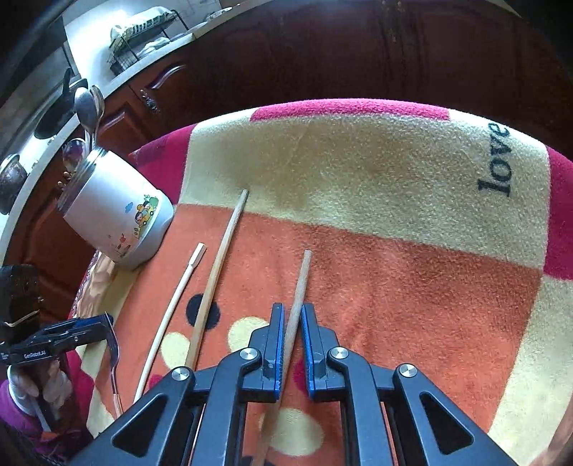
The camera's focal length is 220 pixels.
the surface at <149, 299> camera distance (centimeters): 18
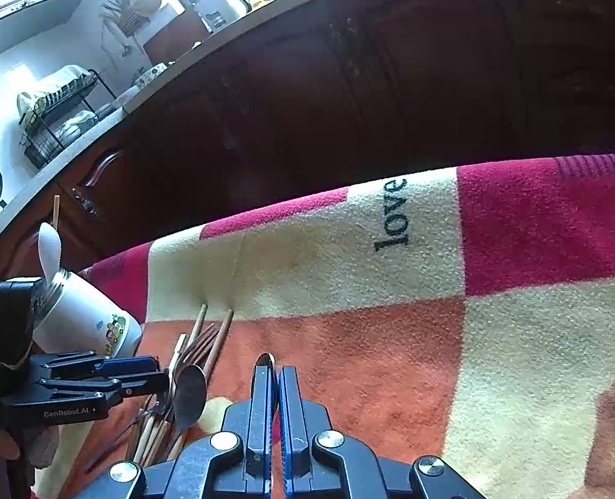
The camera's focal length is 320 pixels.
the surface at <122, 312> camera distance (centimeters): 34
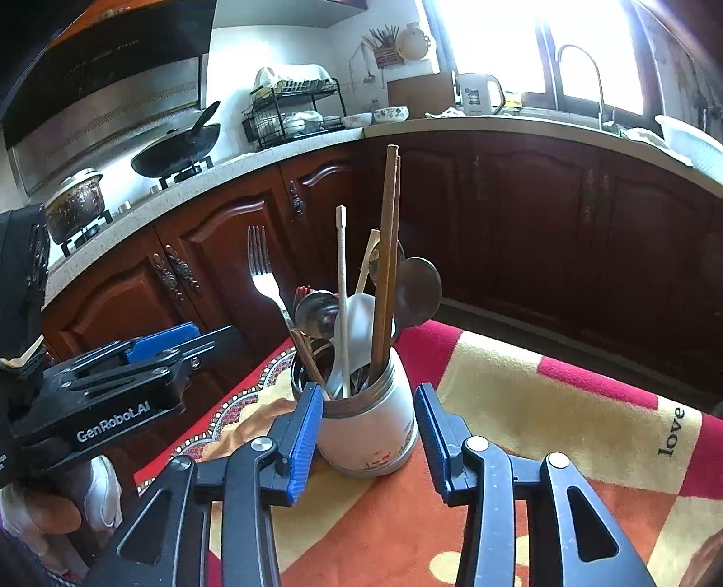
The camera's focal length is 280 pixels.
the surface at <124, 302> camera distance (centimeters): 48
